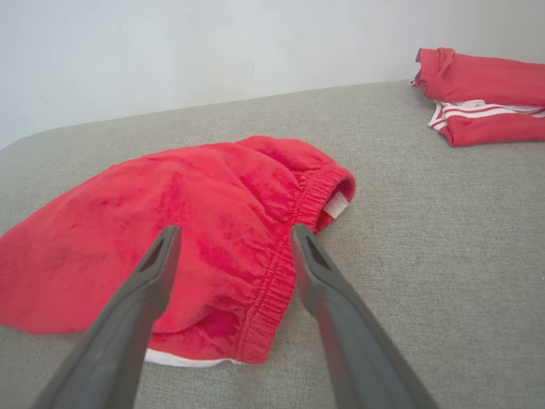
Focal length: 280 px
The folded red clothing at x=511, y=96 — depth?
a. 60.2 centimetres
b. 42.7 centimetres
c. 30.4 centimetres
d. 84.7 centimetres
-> c.
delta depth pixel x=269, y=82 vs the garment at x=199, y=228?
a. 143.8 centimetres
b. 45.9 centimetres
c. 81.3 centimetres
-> b.
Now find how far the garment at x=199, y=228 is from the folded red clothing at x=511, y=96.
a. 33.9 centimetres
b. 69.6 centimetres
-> a.
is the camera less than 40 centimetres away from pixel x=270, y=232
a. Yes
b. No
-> a.
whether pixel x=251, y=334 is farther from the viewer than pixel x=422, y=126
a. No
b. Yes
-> a.
